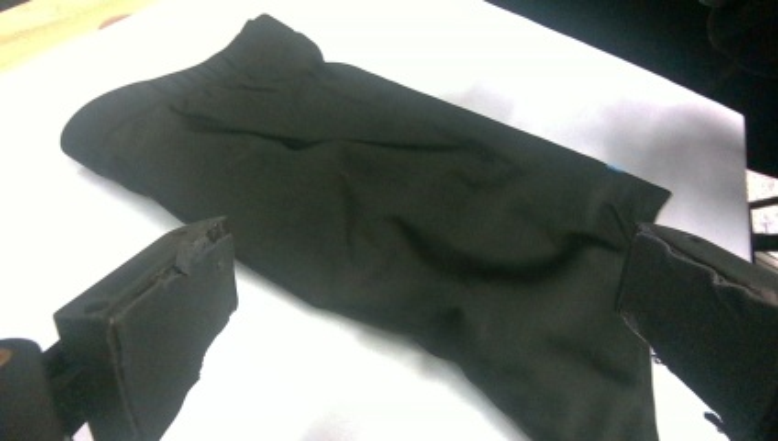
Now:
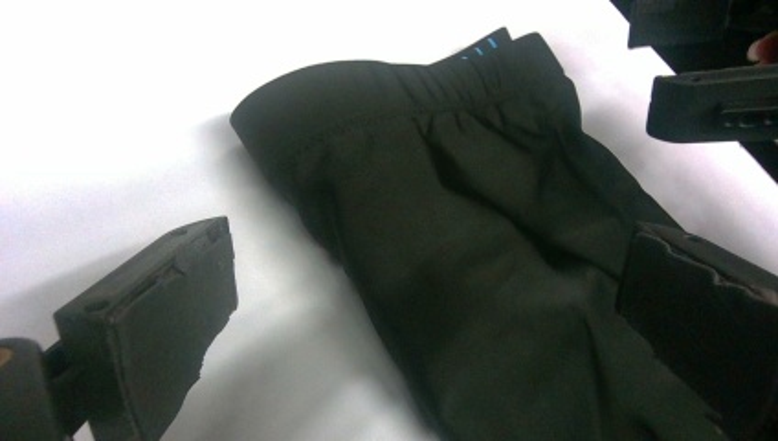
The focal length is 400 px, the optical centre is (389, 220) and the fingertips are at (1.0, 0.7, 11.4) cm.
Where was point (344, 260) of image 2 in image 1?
[148, 193]
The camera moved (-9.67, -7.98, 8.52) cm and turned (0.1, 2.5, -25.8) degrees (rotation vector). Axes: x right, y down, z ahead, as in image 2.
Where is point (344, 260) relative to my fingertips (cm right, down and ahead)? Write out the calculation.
Match in image 1: (148, 193)
Lens distortion: small
Corrected for the turn = (148, 193) rotated by (-0.1, -2.5, 25.8) degrees = (161, 84)
Shift in x = 161 − 344 = -183 px
Pixels from centre = 161 − 389 = -228 px
Depth = (focal length × move right − pixels from centre × move ahead) ÷ shift = (400 × (-9.67) − (-228) × 8.52) ÷ (-183) = (-3868 − (-1942.56)) ÷ (-183) = -1925.44 ÷ (-183) = 10.5 cm
Right of the camera = (x − centre x) × depth ÷ focal length = (344 − 389) × 10.5 ÷ 400 = -1.2 cm
Down from the camera = (y − centre y) × depth ÷ focal length = (260 − 220) × 10.5 ÷ 400 = 1.1 cm
From the fingertips = (right, down, depth) − fingertips = (-1.2, 1.1, 10.5) − (1.0, 0.7, 11.4) = (-2.2, 0.4, -0.9) cm
Between the fingers? maybe
